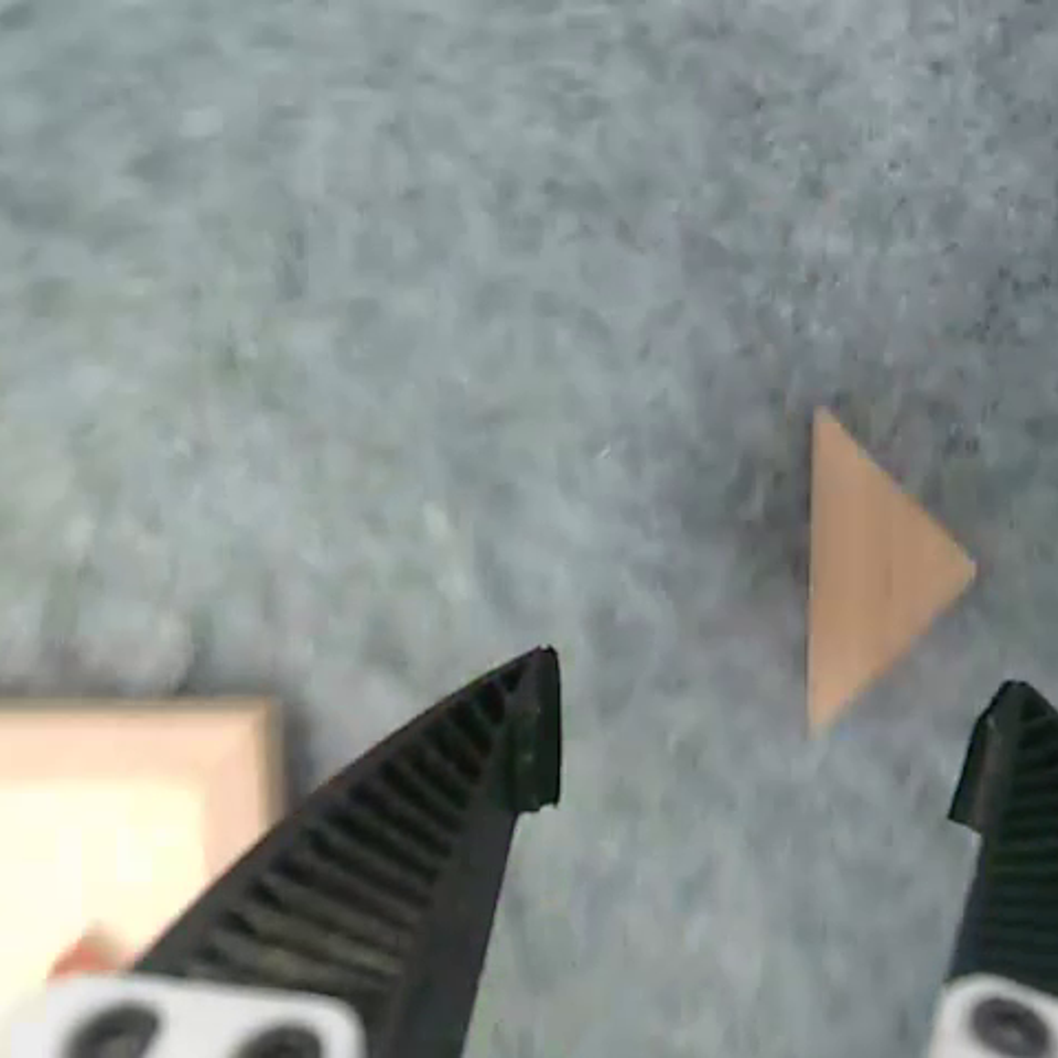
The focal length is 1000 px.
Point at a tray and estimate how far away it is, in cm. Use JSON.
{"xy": [84, 715], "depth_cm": 15.9}
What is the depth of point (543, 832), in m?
0.17
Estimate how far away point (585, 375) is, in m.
0.16
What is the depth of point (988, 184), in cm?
15.6
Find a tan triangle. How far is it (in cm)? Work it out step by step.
Pixel: (873, 569)
Opposite edges: (810, 568), (975, 572)
Size in the image = sqrt((975 - 810)^2 + (572 - 568)^2) = 165 px
Actual size ≈ 2.5 cm
Depth = focal length * actual size / size in the image = 1000 * 2.5 / 165 = 15.2 cm
